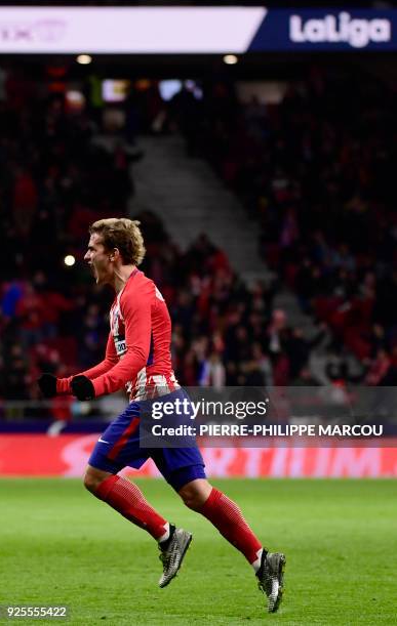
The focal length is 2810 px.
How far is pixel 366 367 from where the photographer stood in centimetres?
4600

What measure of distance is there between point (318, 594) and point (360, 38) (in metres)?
24.6

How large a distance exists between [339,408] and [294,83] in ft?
87.2

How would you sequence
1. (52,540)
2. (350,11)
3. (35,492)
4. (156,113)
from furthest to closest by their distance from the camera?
1. (156,113)
2. (350,11)
3. (35,492)
4. (52,540)

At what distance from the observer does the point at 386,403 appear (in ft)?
124

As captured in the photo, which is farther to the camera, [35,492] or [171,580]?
[35,492]

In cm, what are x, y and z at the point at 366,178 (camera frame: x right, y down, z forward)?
(335, -268, 5594)

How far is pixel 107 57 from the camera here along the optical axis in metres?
43.2

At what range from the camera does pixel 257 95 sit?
2477 inches

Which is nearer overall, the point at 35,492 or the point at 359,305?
the point at 35,492

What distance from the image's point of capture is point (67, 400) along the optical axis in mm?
40687

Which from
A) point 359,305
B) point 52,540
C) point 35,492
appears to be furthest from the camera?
point 359,305

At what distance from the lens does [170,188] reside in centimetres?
5822

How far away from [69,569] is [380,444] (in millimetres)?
15139

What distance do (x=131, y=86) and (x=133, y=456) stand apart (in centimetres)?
4413

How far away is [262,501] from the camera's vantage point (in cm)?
3191

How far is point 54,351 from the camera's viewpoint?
4322 cm

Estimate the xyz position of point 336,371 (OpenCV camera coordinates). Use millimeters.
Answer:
(2256, 953, 45751)

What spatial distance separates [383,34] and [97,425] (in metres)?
7.39

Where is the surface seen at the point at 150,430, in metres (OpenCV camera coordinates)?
(-0.27, 0.67, 15.91)

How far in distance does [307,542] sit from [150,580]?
519 cm

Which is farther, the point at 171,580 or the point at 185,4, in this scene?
the point at 185,4

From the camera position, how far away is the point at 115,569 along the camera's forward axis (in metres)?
20.2
